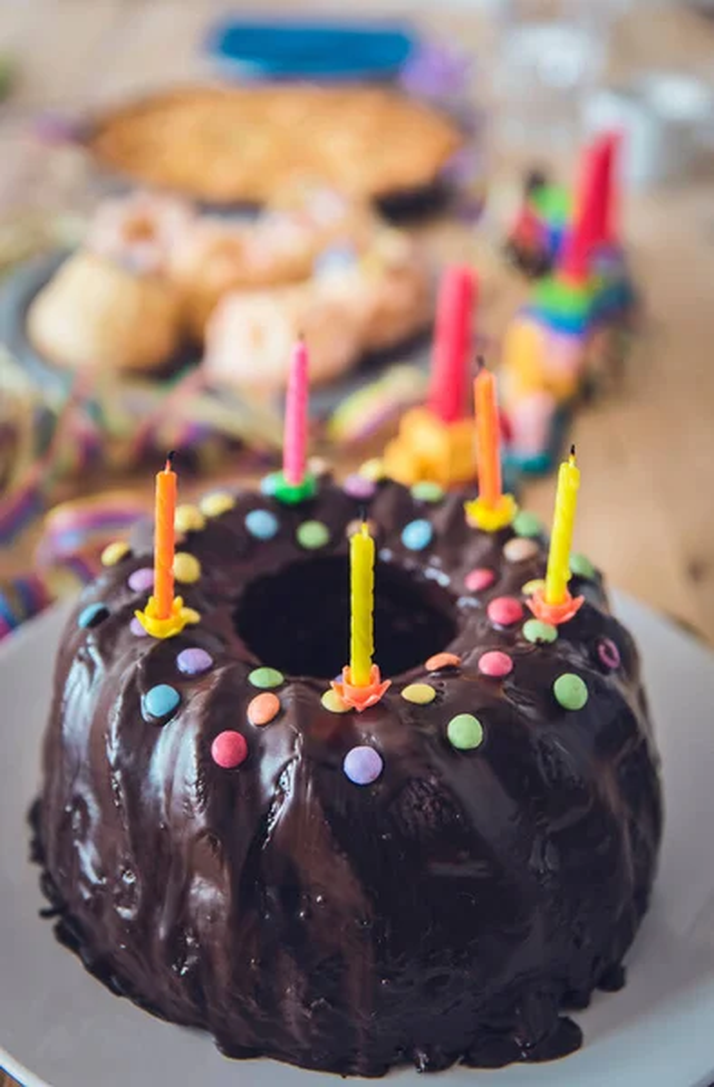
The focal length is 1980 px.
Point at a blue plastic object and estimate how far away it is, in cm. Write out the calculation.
Position in the image: (310, 49)
Edge pixels: (207, 46), (412, 51)
Span in pixels = √((412 - 207)² + (51 - 46)²) = 205 px
Real span ≈ 16.6 cm
Depth = focal length × real span / span in pixels = 1980 × 16.6 / 205 = 160.3 cm
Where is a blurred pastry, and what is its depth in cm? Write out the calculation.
Position in the image: (276, 140)
Edge pixels: (87, 140), (461, 140)
Span in pixels = 461 - 87 = 374 px
Real span ≈ 26.1 cm
Depth = focal length × real span / span in pixels = 1980 × 26.1 / 374 = 138.2 cm
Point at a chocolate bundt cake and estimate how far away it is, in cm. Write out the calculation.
Position in the image: (352, 808)
Edge pixels: (58, 700), (651, 879)
Span in pixels = √((651 - 58)² + (879 - 700)²) = 619 px
Real span ≈ 21.2 cm
Depth = focal length × real span / span in pixels = 1980 × 21.2 / 619 = 67.8 cm
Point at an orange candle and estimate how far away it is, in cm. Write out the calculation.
Position in the image: (164, 540)
Edge pixels: (162, 618), (169, 453)
Span in pixels = √((169 - 162)² + (618 - 453)²) = 165 px
Real span ≈ 5.6 cm
Depth = focal length × real span / span in pixels = 1980 × 5.6 / 165 = 67.2 cm
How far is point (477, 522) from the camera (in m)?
0.753
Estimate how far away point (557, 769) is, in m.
0.675
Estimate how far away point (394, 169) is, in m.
1.343
